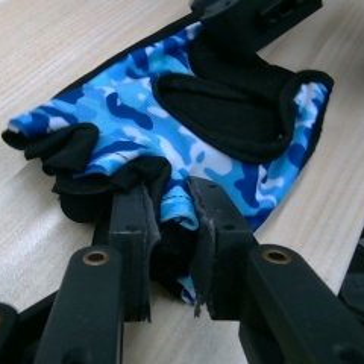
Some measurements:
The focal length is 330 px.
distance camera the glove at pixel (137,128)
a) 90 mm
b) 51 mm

a

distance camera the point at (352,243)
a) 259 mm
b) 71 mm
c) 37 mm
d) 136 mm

d

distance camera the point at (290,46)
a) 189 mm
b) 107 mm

a

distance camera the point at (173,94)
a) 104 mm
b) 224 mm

a

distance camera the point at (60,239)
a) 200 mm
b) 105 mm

b

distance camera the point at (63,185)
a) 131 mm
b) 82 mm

b

